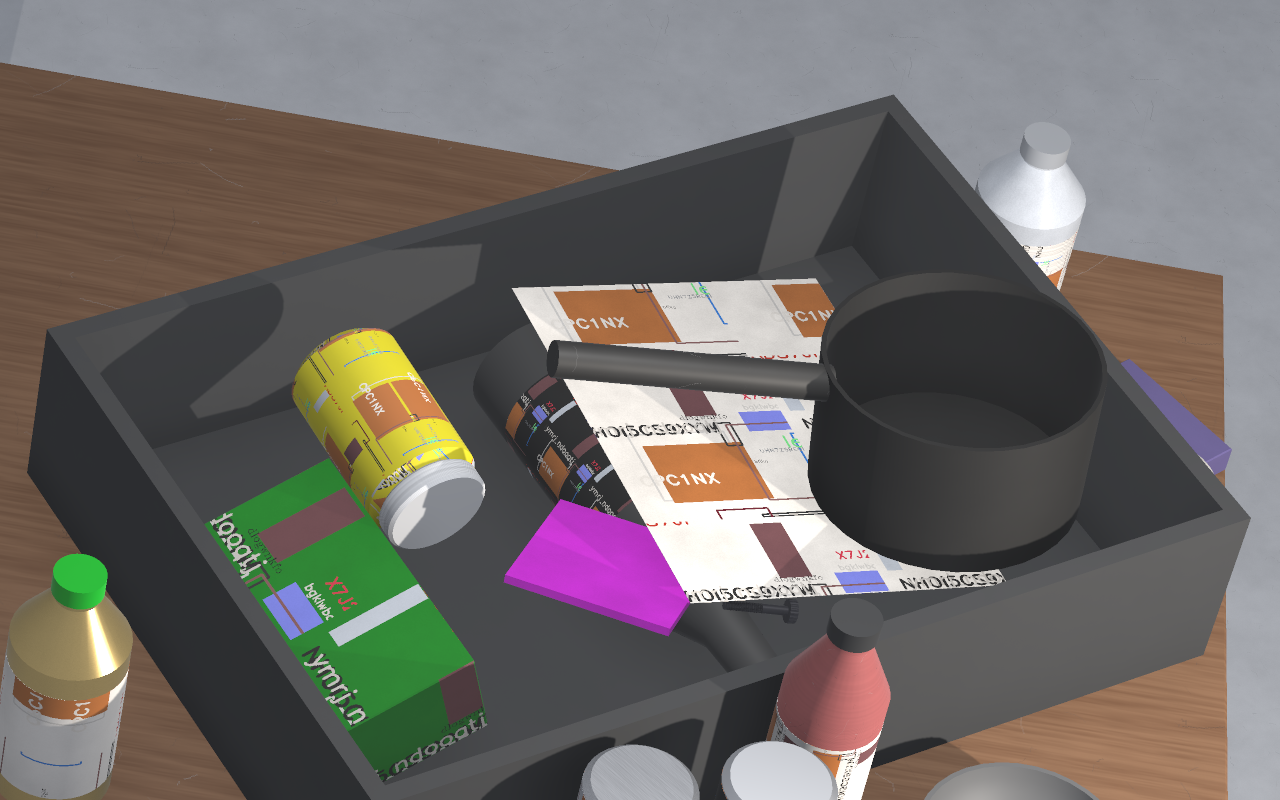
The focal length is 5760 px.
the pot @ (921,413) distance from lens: 3.49 metres.
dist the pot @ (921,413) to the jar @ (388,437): 0.36 metres.
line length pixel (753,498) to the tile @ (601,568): 0.12 metres.
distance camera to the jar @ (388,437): 3.32 metres.
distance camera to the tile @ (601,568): 3.34 metres.
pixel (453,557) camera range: 3.45 metres.
